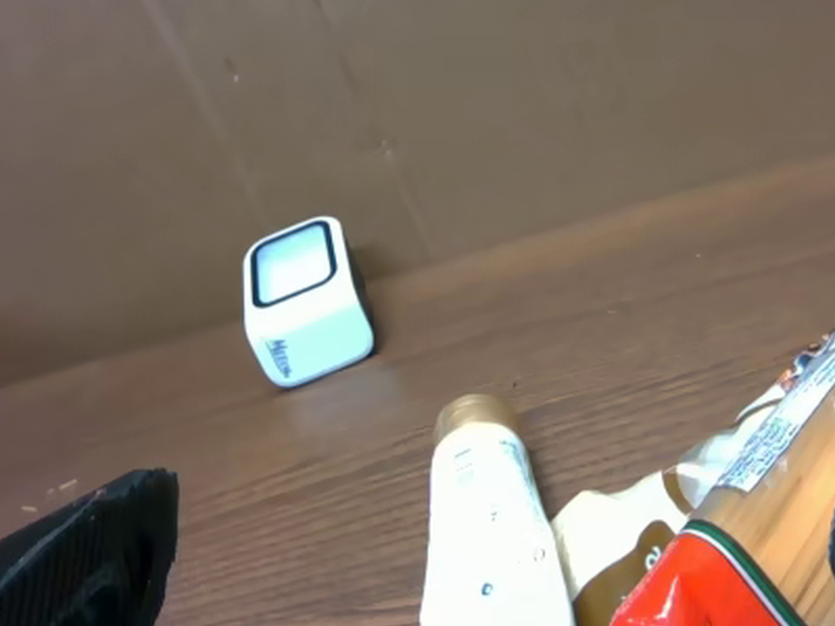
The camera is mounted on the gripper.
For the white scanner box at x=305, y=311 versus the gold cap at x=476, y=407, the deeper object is the white scanner box.
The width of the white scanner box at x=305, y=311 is 9.5 cm.
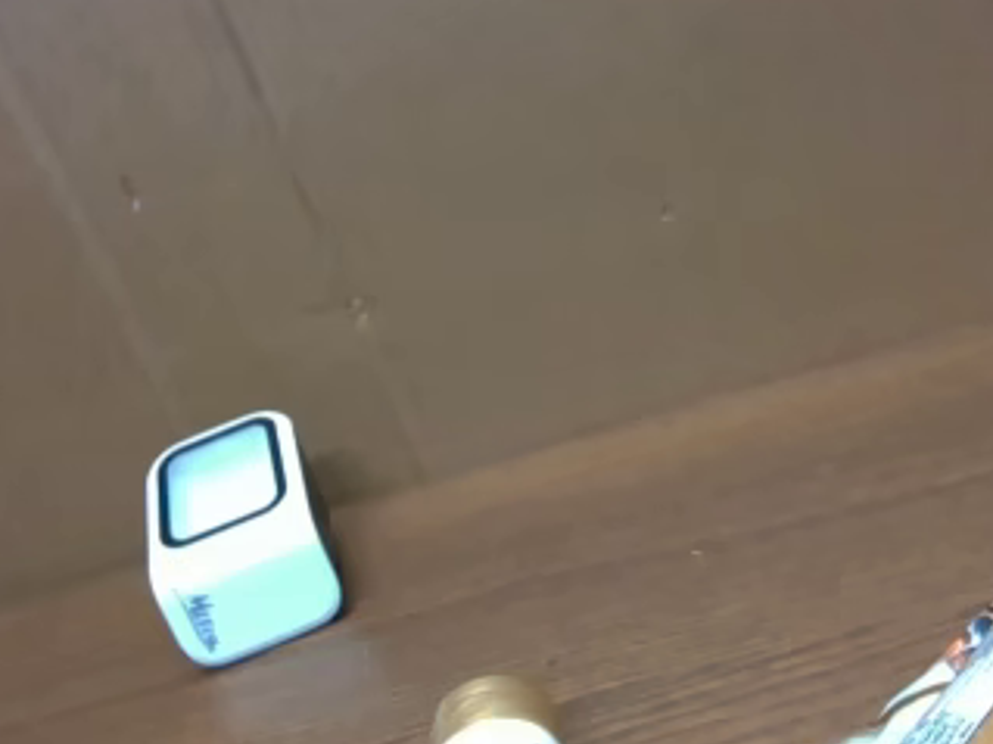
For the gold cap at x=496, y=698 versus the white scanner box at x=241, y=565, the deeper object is the white scanner box.
